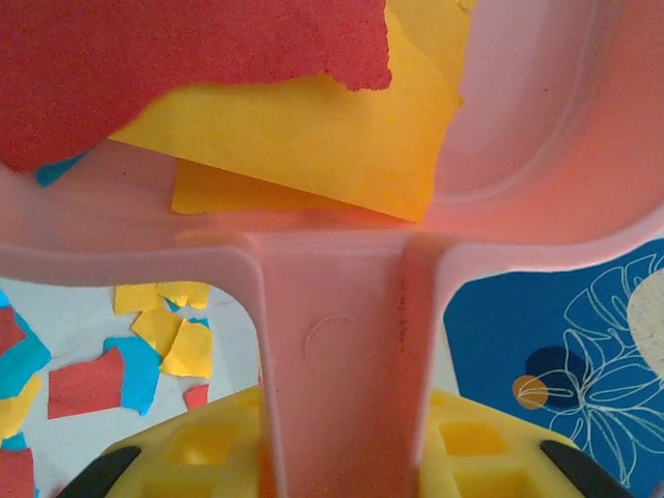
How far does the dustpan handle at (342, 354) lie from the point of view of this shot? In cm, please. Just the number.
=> 6.3
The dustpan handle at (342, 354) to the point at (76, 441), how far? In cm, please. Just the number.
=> 36.9
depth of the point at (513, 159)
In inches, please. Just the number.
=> 3.5
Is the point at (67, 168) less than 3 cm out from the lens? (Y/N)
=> N
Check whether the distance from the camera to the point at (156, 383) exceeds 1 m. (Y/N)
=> N
